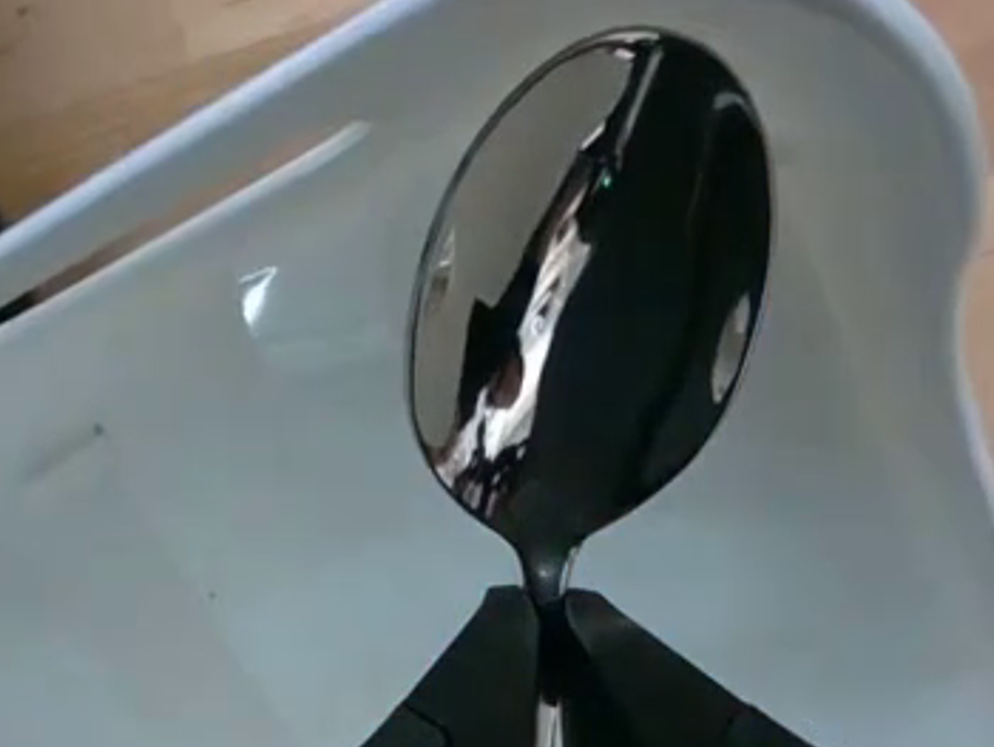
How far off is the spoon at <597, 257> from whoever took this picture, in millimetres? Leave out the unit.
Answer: 93
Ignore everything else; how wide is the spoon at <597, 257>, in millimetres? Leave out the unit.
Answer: 36
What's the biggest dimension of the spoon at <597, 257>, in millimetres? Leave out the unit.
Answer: 52
